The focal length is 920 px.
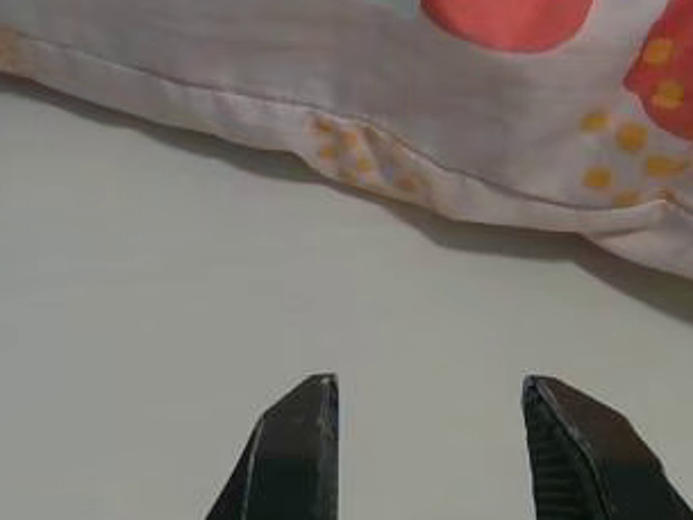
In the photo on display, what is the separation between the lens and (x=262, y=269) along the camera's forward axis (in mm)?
343

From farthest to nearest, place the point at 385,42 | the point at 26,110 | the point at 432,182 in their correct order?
the point at 26,110 → the point at 432,182 → the point at 385,42

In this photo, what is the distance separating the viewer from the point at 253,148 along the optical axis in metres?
0.366

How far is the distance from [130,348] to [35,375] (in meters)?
0.034

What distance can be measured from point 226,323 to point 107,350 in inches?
1.68

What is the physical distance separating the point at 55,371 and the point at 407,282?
0.131m

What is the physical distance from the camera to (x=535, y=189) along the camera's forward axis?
31.5 centimetres

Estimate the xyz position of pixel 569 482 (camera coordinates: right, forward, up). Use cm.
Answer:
(2.2, 9.1, -2.2)

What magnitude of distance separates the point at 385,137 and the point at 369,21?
0.046 meters

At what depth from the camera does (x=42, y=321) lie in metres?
0.330

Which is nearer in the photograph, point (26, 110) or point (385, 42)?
point (385, 42)

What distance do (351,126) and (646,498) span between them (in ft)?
0.852

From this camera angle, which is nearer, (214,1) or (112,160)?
(214,1)

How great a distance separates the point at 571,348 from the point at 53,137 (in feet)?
0.715

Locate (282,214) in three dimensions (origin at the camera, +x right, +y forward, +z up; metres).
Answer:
(-0.025, 0.354, 0.017)

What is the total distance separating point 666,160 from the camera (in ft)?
0.981

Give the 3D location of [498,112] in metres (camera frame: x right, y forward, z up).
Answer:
(0.049, 0.298, 0.048)

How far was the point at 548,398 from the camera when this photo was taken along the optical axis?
0.101 metres

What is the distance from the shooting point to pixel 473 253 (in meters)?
0.351

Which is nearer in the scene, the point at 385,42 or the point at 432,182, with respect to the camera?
the point at 385,42

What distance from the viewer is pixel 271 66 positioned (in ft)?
1.050

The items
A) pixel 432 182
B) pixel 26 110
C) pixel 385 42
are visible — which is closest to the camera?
pixel 385 42

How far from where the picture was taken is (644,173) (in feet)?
0.998
